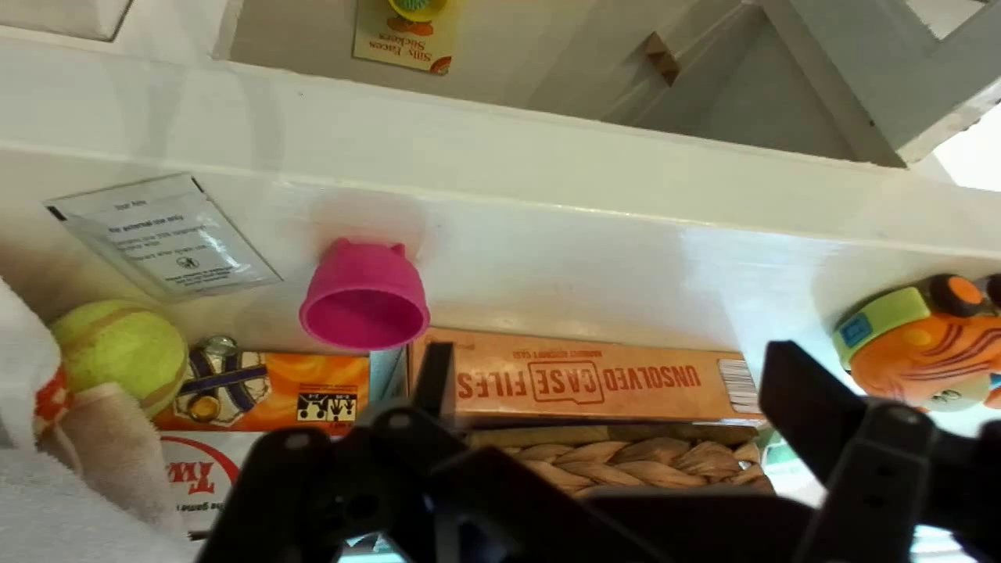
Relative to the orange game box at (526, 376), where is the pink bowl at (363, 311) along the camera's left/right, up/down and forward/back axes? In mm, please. Left by 87 mm, up by 42 mm and back by 53 mm.
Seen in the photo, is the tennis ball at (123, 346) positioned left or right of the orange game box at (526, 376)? Left.
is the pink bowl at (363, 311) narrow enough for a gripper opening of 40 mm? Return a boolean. False
